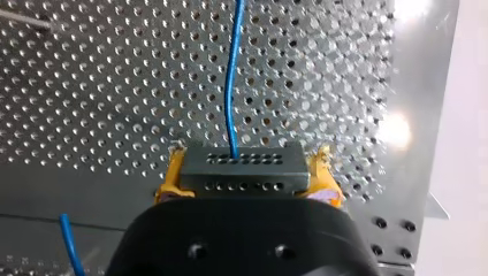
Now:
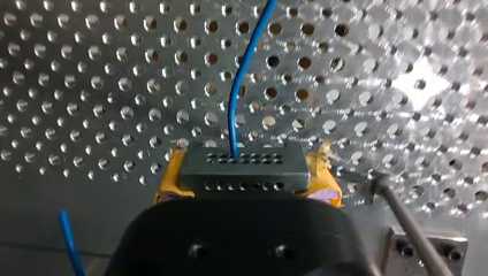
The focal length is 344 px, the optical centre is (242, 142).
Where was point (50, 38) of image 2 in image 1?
[92, 79]
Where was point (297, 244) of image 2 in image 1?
on the gripper
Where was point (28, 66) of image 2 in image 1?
[75, 96]
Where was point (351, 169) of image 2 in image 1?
hidden
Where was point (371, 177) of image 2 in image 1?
hidden
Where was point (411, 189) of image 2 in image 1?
hidden
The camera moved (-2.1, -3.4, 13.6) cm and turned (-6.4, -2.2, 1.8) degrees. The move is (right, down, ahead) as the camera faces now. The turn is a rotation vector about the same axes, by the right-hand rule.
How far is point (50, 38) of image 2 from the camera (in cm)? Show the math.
Match in image 1: (92, 79)
Lens distortion: small
Corrected for the turn = (92, 79) rotated by (6.4, 2.2, -1.8) degrees = (101, 44)
Disparity in x = 101 - 50 = 51 px
Pixels from centre = 101 - 242 = -141 px
Depth = (focal length * move right - pixels from centre * move ahead) / disparity = (344 * (-2.1) - (-141) * 13.6) / 51 = (-722.4 - (-1917.6)) / 51 = 1195.2 / 51 = 23.4 cm
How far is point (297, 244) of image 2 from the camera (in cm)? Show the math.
Match in image 1: it moves with the camera, so can't triangulate
Depth by eye ≈ 7.5 cm
